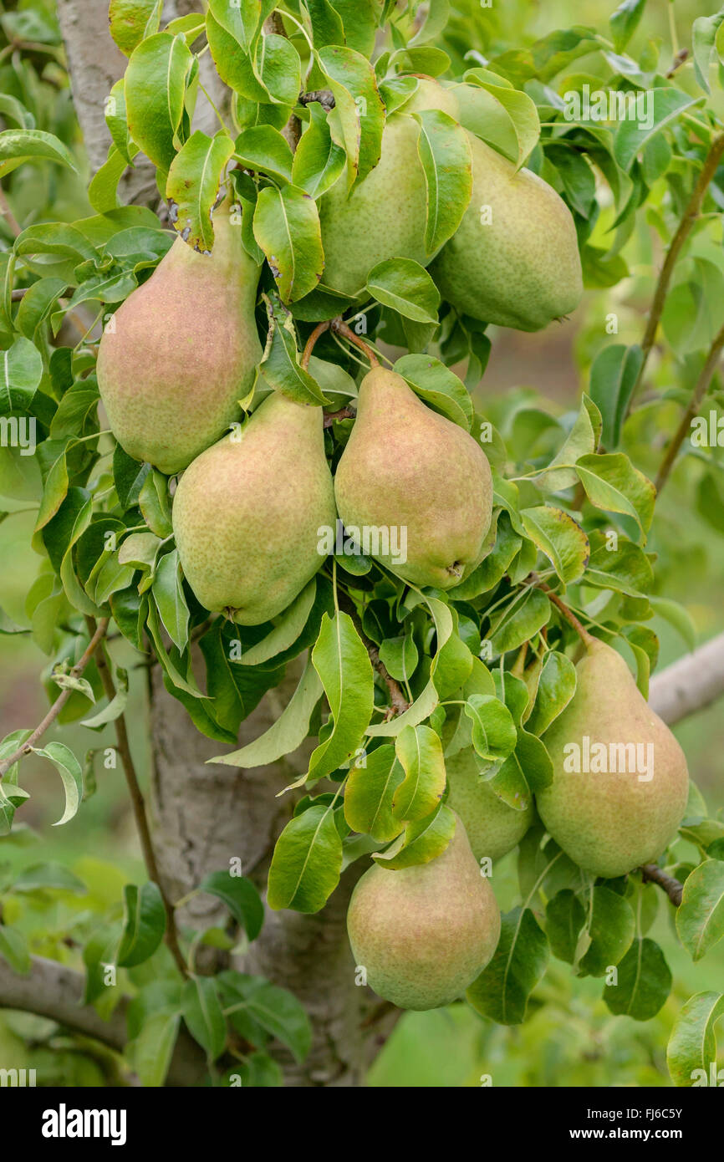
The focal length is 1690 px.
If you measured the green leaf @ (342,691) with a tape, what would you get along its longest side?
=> 0.064 meters.
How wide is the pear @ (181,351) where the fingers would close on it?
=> 0.064 meters.
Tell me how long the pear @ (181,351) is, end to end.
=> 0.111 meters.
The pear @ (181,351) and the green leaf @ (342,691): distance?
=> 0.155 meters.
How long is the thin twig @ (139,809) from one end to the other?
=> 0.209 meters.
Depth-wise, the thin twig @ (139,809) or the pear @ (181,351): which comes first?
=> The pear.
